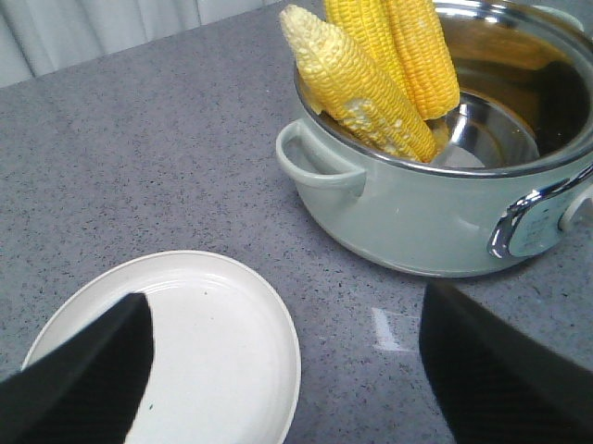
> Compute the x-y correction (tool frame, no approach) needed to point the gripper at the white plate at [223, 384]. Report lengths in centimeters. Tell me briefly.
4.3 centimetres to the left and 17.4 centimetres down, roughly.
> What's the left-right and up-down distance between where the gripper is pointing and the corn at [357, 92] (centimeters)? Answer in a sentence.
I'd say 5.1 centimetres to the right and 2.6 centimetres up.
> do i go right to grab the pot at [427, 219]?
yes
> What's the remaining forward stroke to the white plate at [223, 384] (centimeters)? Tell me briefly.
About 16.1 centimetres, forward only.
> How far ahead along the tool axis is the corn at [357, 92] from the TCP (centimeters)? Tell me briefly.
21.0 centimetres in the pointing direction.
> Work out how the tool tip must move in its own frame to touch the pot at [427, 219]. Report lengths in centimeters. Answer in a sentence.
In the end effector's own frame, reaching the pot at [427, 219] takes a move of 9.9 centimetres to the right, 5.5 centimetres down and 18.4 centimetres forward.
